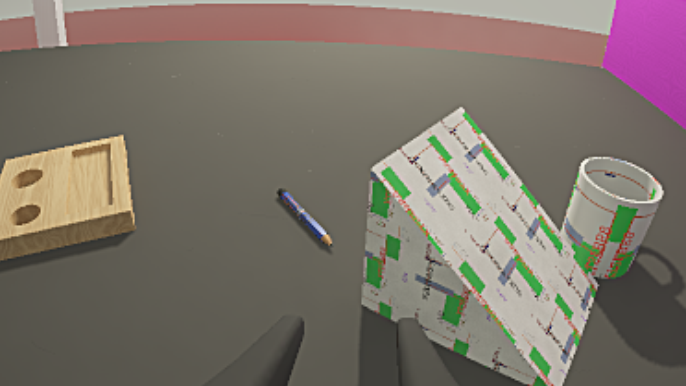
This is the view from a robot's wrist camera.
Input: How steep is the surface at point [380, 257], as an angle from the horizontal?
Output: 90 deg
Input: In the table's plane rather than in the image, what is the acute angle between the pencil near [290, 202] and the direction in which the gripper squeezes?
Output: 53 deg
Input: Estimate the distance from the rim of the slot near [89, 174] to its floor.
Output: 0.008 m
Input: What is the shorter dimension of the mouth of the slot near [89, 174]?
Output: 0.048 m
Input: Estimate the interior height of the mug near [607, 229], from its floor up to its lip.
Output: 0.076 m
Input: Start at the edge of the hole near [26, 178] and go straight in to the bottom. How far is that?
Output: 0.016 m
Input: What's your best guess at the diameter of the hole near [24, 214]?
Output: 0.034 m
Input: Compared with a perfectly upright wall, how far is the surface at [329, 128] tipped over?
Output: 90 deg
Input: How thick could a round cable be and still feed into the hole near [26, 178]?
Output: 0.039 m
